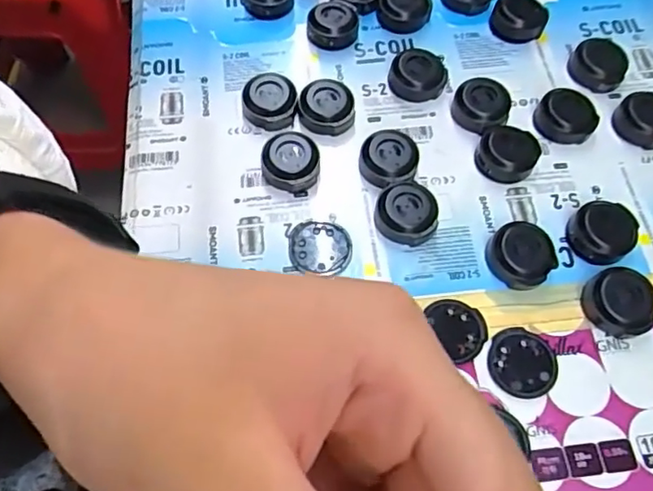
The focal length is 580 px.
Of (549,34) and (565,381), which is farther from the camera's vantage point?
(549,34)

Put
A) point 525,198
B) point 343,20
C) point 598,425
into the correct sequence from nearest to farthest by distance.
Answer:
1. point 598,425
2. point 525,198
3. point 343,20

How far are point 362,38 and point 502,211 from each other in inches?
5.33

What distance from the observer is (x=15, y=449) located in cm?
15.7

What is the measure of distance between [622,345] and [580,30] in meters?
0.19

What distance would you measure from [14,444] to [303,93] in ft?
0.71

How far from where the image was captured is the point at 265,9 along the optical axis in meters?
0.34

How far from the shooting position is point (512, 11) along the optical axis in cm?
33.2

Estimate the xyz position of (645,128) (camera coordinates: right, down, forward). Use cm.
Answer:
(16.8, -6.1, 30.3)

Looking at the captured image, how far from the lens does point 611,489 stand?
0.23 metres

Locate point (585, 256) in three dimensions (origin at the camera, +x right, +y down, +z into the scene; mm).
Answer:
(123, 5, 274)

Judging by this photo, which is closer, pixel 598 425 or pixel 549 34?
pixel 598 425

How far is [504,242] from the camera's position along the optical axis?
0.27 metres

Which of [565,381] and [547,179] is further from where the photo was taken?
[547,179]

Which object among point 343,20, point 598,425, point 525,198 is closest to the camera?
point 598,425

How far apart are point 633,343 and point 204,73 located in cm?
26.0

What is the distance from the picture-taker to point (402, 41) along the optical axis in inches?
13.37

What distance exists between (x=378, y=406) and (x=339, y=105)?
22.8 centimetres

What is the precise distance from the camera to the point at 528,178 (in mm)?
296

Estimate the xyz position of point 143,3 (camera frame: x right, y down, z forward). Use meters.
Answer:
(-0.111, -0.147, 0.351)

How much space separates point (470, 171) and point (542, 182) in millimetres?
37

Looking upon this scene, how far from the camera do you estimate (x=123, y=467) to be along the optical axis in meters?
0.09

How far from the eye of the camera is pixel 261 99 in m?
0.30
